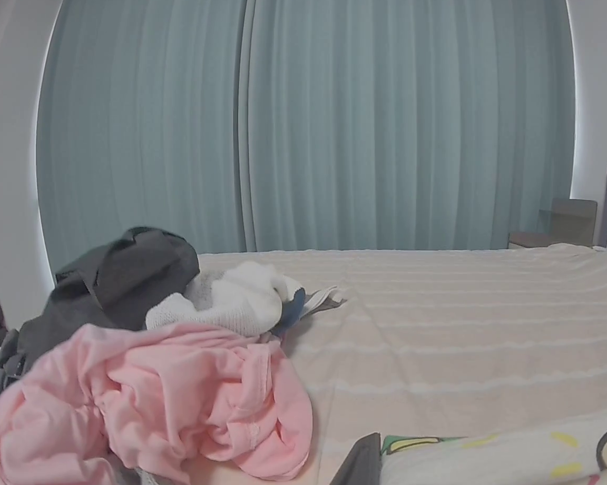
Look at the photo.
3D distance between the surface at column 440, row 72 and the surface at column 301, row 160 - 30.7 in
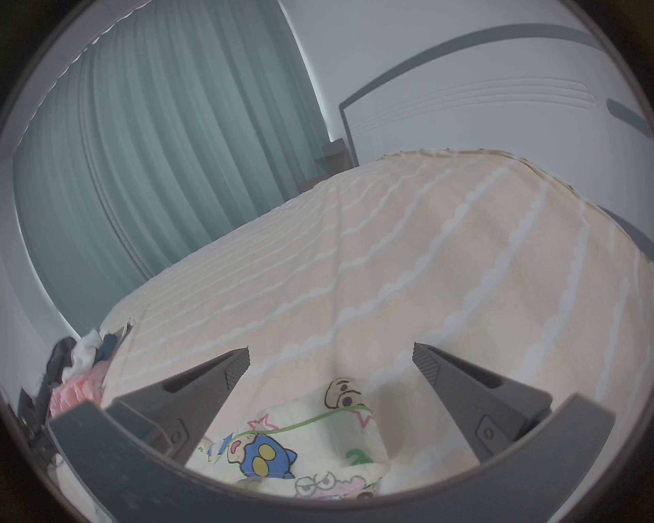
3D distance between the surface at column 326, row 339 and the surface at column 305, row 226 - 13.4 in
